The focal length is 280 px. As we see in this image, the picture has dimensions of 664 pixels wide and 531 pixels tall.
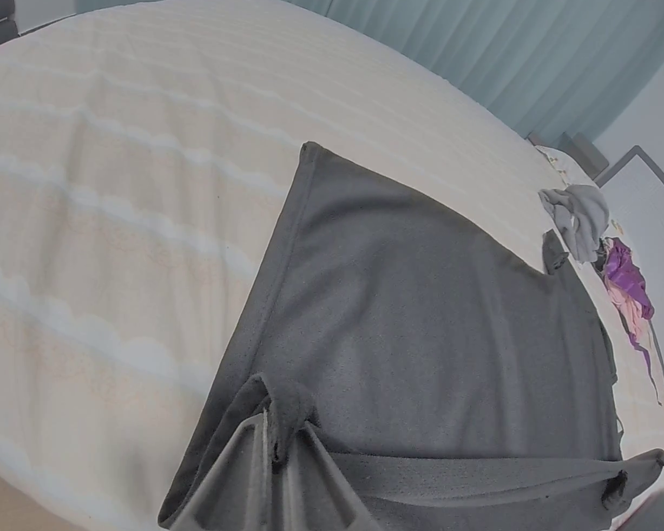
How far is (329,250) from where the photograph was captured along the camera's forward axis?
197 millimetres

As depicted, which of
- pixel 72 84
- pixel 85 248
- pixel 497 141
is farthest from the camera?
pixel 497 141

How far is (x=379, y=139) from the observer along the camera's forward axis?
13.64 inches

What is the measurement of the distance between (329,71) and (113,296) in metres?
0.49

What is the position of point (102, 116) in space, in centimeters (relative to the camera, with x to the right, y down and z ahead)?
(-18.8, -13.3, 17.4)

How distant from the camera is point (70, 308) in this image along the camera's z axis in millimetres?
102

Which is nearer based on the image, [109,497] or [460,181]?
[109,497]

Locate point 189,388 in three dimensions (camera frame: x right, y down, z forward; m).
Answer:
(-0.066, 0.059, 0.115)

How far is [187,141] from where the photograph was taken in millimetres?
199

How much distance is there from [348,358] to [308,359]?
0.03 meters

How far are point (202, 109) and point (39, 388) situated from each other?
25.9cm

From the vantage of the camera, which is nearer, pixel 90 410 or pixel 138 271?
pixel 90 410

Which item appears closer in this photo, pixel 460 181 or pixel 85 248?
pixel 85 248

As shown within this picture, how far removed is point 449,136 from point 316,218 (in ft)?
1.46

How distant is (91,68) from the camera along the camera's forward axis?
8.03 inches

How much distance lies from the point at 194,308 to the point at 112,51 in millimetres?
376

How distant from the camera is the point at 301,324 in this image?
15.8 cm

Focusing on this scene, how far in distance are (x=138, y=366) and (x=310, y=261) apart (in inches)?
4.71

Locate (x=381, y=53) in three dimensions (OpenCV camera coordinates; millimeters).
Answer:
(188, -686, 808)

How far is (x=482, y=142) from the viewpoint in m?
0.63

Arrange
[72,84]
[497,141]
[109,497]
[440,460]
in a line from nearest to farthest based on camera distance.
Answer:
1. [109,497]
2. [440,460]
3. [72,84]
4. [497,141]

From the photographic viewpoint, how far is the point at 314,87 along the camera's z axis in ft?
1.20

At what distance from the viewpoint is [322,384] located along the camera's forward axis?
0.14 meters
